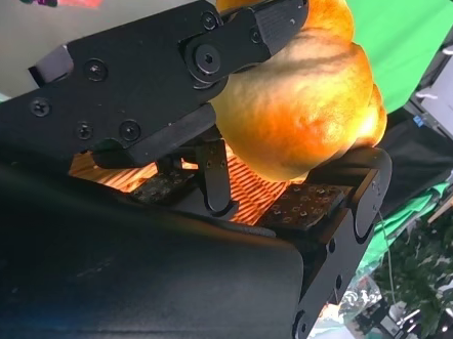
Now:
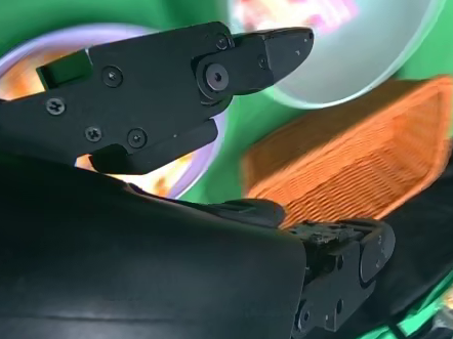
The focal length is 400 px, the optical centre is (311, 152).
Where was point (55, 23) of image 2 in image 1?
out of view
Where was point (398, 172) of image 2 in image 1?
[253, 190]
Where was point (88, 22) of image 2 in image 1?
out of view
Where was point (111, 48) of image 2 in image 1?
on the gripper
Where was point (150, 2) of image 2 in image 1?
out of view
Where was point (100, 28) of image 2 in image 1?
out of view
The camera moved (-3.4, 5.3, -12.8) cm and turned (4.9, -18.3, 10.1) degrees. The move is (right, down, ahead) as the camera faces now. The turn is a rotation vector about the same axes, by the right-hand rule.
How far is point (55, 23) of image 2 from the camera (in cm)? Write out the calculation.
Match in image 1: out of view, so can't triangulate
Depth ≈ 27.6 cm
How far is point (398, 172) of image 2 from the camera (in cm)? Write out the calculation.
Match in image 1: (253, 190)
Lens distortion: small
Corrected for the turn = (253, 190) rotated by (-4.9, 18.3, -10.1) degrees = (392, 224)
Disparity in y = 224 − 172 = 52 px
Pixels from centre = 224 − 152 = 72 px
Depth = (focal length × move down − pixels from centre × move ahead) / disparity = (400 × 5.3 − 72 × (-12.8)) / 52 = (2120 − (-921.6)) / 52 = 3041.6 / 52 = 58.5 cm
